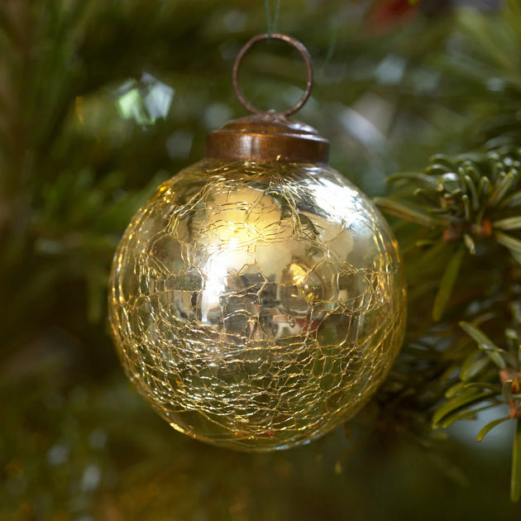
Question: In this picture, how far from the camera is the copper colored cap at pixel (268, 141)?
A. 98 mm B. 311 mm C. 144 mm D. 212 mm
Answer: D

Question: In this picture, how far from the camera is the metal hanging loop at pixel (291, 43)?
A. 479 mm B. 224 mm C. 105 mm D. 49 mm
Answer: B

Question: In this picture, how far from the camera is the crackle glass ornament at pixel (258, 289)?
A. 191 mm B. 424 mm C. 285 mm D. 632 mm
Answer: A

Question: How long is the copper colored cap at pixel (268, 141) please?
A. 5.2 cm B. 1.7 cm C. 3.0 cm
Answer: C

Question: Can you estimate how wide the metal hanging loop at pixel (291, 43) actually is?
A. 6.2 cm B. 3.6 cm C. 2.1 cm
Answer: C

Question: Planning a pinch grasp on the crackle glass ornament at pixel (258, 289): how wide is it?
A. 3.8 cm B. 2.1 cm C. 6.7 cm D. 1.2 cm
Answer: C

